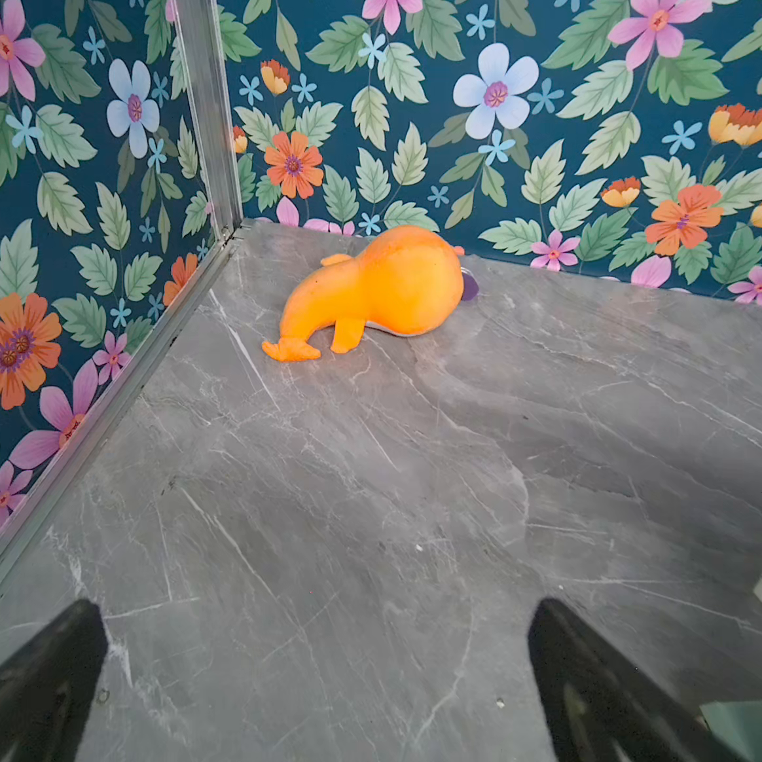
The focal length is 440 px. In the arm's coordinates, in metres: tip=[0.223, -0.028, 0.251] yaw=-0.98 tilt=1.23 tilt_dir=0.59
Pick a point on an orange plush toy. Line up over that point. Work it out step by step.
Orange plush toy: at (395, 289)
Where the gripper would land: (318, 747)
Error right in the picture ≈ 0.074 m
Error up in the picture ≈ 0.336 m
Picture right, in the arm's axes = (cos(yaw), sin(yaw)) = (cos(-0.98), sin(-0.98)) = (0.557, -0.830)
Picture up, in the arm's axes = (-sin(yaw), cos(yaw)) = (0.830, 0.557)
Move = error right · picture right + error up · picture up = 0.074 · (0.557, -0.830) + 0.336 · (0.830, 0.557) = (0.320, 0.126) m
Target = tip + move = (0.223, -0.028) + (0.320, 0.126) = (0.543, 0.098) m
Length of the move = √(0.320² + 0.126²) = 0.344 m
Lined up before the move (within 0.02 m)? 0.344 ≥ 0.02, so no
